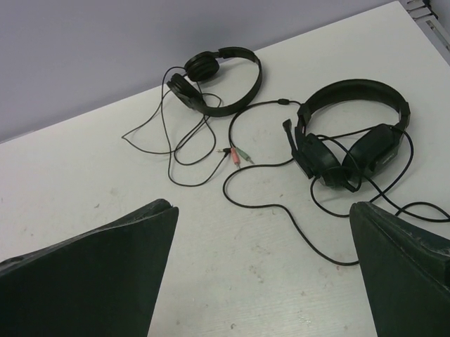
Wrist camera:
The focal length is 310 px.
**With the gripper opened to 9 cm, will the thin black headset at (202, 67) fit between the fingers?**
No.

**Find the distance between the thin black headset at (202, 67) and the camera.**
Around 60.3 cm.

